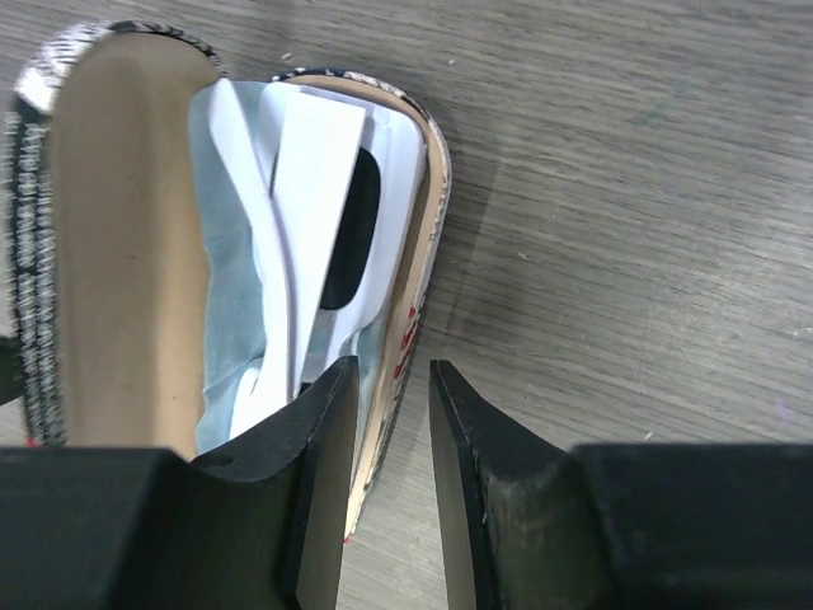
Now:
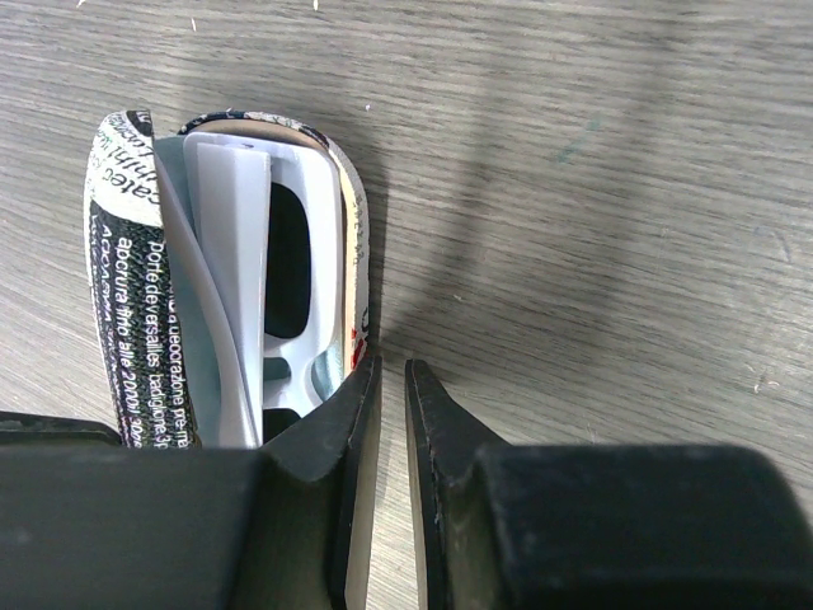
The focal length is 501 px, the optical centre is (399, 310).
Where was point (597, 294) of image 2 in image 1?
[662, 250]
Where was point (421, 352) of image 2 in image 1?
[476, 312]
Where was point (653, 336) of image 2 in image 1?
[708, 289]
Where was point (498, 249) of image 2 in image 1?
[570, 207]
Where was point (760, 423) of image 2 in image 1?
[794, 366]
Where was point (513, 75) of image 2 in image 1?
[608, 41]
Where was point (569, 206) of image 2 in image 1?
[646, 167]
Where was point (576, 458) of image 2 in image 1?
on the gripper
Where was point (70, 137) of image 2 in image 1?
hidden
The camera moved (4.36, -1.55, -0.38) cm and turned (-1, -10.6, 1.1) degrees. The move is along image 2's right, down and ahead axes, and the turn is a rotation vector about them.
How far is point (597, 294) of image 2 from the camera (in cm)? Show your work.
Same point in image 1: (662, 250)
Lens distortion: small
Without the rotation = (662, 250) rotated by (1, 10.6, -1.1) degrees = (794, 226)
Parallax in x = 794 - 597 = 197 px
Pixels from centre = 794 - 399 = 395 px
Depth = (focal length * move right - pixels from centre * move ahead) / parallax = (501 * 4.36 - 395 * (-0.38)) / 197 = (2184.36 - (-150.1)) / 197 = 2334.46 / 197 = 11.9 cm
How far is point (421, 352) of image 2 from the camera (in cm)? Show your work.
Same point in image 1: (476, 312)
Lens distortion: small
Without the rotation = (476, 312) rotated by (1, 10.6, -1.1) degrees = (575, 301)
Parallax in x = 575 - 421 = 154 px
Pixels from centre = 575 - 399 = 176 px
Depth = (focal length * move right - pixels from centre * move ahead) / parallax = (501 * 4.36 - 176 * (-0.38)) / 154 = (2184.36 - (-66.88)) / 154 = 2251.24 / 154 = 14.6 cm
